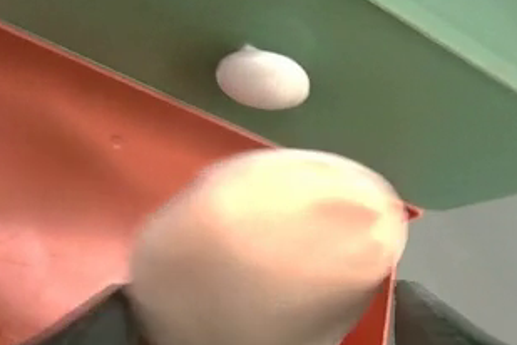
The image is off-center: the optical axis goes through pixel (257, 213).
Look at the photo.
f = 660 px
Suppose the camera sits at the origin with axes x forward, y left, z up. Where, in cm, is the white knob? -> (14.7, -0.1, 3.0)
